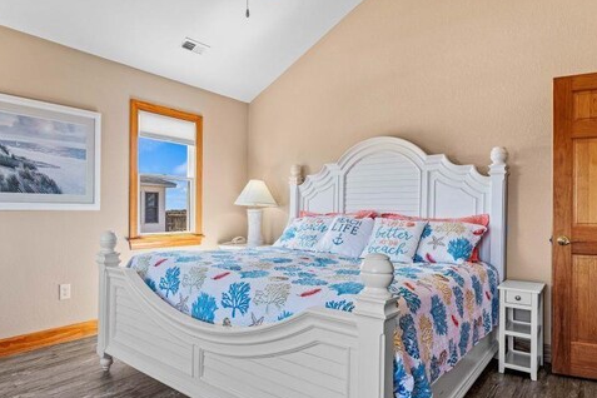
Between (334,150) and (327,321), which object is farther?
(334,150)

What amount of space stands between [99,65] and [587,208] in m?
3.84

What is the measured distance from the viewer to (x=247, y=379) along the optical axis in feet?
6.54

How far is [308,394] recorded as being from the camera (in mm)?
1767

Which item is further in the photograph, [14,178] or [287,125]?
[287,125]

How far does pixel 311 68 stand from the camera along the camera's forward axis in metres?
4.47

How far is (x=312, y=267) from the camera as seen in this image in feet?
8.38

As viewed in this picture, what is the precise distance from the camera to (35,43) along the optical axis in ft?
10.2

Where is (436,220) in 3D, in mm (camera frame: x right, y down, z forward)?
(1054, 173, 3366)

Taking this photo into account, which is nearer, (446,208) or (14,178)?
(14,178)

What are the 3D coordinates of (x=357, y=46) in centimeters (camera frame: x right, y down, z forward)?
(55, -145, 414)

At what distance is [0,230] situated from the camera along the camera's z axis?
2914 millimetres

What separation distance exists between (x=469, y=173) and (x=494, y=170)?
0.18 metres

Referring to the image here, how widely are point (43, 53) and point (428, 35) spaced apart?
3158 millimetres

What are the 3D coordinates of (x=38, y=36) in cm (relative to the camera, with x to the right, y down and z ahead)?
(-201, -125, 312)

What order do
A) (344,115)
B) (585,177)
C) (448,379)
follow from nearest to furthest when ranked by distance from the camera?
(448,379) → (585,177) → (344,115)

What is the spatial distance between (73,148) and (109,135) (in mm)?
354

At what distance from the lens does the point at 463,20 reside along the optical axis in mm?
3596

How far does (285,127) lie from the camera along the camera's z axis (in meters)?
4.66

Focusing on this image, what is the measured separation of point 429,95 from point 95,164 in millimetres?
2920

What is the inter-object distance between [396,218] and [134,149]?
2.41 metres

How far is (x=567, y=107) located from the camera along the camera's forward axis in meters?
2.95

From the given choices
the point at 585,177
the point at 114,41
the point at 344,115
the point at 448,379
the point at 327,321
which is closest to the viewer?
the point at 327,321
